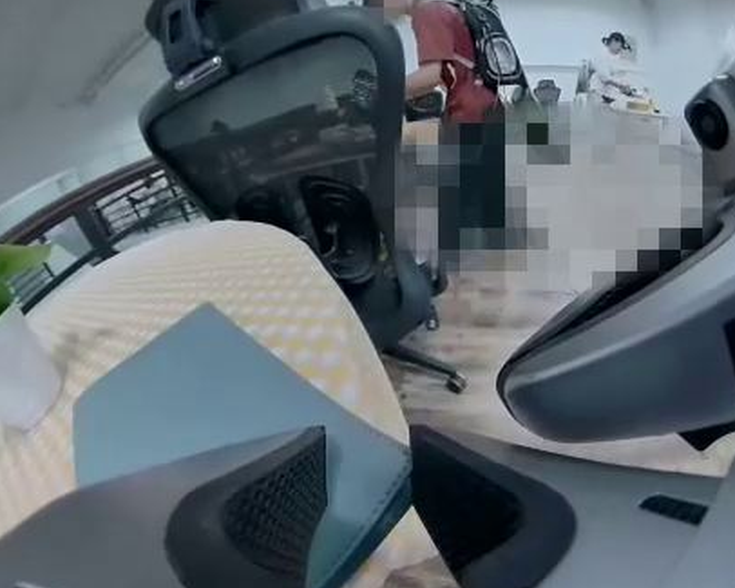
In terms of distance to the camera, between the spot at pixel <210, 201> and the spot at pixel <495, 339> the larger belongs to the spot at pixel <495, 339>.
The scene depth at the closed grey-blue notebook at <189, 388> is 14.7 centimetres.
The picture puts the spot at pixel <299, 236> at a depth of 57.4 centimetres.
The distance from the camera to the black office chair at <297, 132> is 38.3 centimetres.
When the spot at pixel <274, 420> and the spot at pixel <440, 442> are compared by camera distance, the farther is the spot at pixel <274, 420>.
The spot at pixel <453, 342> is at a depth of 113.5 centimetres.
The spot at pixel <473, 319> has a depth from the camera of 123.5 centimetres.
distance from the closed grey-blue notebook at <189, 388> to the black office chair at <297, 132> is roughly 38.9 centimetres
